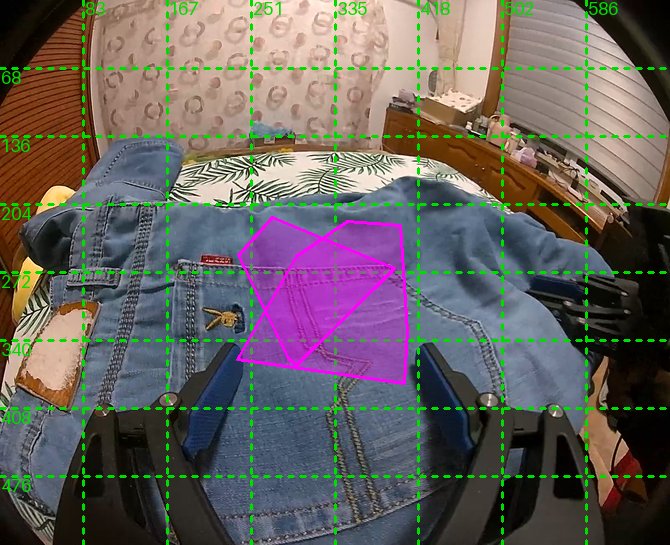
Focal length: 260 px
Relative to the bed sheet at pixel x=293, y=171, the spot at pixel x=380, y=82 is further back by 131.0cm.
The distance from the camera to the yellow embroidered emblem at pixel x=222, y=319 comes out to 12.4cm.
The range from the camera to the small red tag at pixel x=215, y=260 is 14.8cm.
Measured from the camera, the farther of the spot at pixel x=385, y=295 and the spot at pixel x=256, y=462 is the spot at pixel x=385, y=295.
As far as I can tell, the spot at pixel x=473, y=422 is 6.2cm from the camera.
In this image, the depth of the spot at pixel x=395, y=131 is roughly 182.9cm.
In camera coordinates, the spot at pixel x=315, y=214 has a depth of 18.2cm.
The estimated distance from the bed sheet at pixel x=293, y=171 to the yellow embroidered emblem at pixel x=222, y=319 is 27.0cm.
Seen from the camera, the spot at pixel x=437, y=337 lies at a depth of 12.7cm.
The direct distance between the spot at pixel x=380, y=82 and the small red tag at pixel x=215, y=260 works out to 226.6cm.
